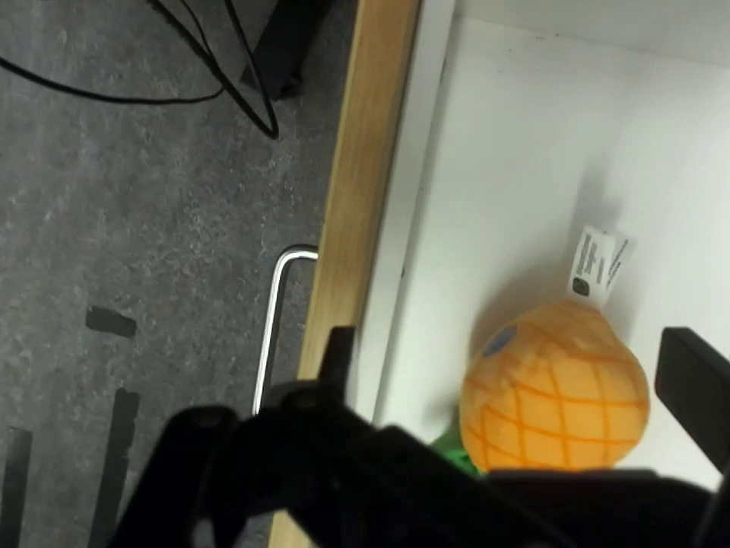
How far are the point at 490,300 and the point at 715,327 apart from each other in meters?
0.131

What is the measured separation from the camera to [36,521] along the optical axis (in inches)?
47.81

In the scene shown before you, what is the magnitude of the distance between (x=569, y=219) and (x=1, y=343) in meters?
1.168

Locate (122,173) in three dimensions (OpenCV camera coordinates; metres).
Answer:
(-0.430, -0.180, 1.021)

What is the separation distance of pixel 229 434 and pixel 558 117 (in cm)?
24.9

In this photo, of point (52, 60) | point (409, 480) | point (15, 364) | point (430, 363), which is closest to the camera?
point (409, 480)

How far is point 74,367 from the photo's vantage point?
3.677ft

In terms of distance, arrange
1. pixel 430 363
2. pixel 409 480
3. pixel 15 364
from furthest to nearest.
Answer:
pixel 15 364
pixel 430 363
pixel 409 480

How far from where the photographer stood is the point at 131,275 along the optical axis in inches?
41.95

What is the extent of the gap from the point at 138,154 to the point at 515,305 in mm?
880

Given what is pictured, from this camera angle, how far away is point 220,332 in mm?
1078

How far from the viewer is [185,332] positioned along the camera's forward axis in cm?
108.3

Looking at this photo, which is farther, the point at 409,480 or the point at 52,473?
the point at 52,473

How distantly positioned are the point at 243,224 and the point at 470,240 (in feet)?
2.527

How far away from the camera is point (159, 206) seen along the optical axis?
1.029 metres

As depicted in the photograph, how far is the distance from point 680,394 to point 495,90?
19.4 centimetres

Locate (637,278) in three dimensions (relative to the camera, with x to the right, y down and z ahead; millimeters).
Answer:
(154, 3, 306)

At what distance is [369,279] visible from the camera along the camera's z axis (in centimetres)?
20.6

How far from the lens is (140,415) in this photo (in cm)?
113.5

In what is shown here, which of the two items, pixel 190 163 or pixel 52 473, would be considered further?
pixel 52 473

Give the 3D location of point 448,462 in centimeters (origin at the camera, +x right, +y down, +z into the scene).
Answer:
(1.4, 3.1, 9.0)

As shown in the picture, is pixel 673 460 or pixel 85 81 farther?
pixel 85 81

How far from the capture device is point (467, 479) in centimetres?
8.6
